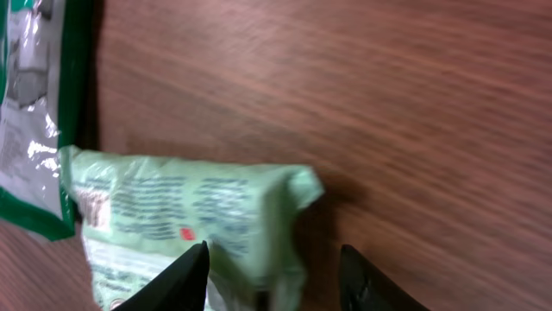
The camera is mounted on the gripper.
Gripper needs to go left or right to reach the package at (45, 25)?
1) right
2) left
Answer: 2) left
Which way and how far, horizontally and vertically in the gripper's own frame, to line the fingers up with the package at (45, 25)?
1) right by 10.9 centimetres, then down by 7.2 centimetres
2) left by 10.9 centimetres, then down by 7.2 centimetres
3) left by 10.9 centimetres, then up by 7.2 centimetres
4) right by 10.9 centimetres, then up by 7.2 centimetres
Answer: 3) left by 10.9 centimetres, then up by 7.2 centimetres
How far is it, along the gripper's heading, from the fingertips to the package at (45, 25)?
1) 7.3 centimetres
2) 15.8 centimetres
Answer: 1) 7.3 centimetres
